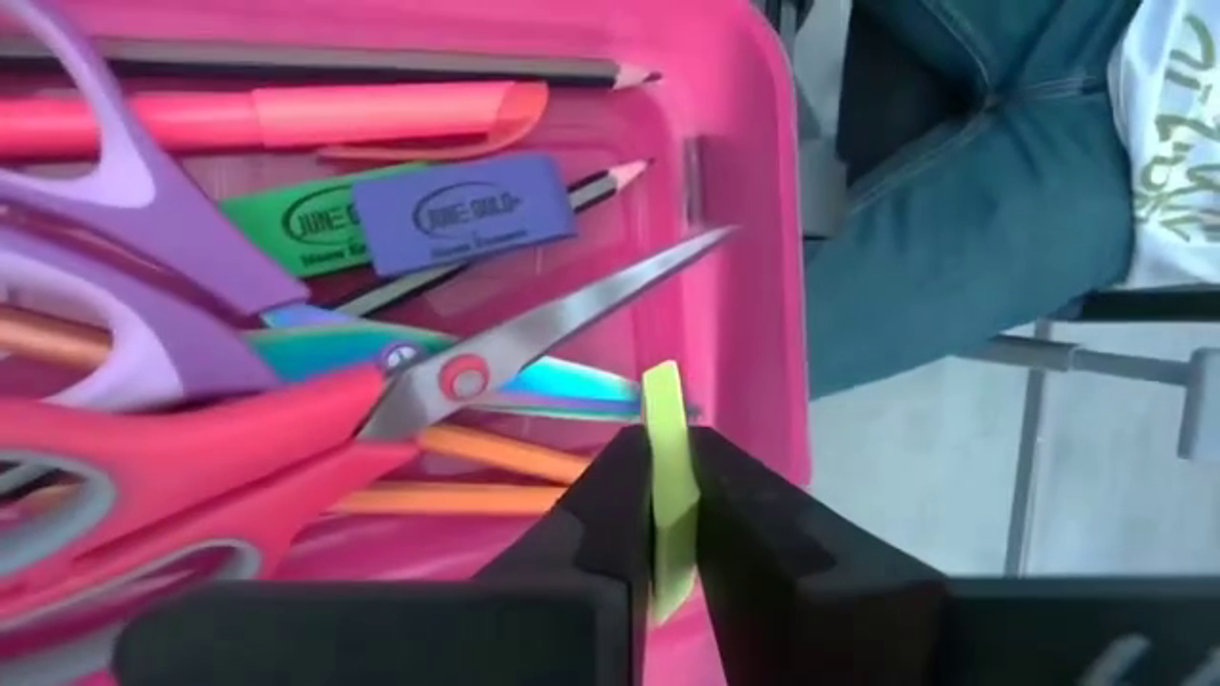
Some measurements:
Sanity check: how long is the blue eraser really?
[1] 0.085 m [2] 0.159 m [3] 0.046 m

3

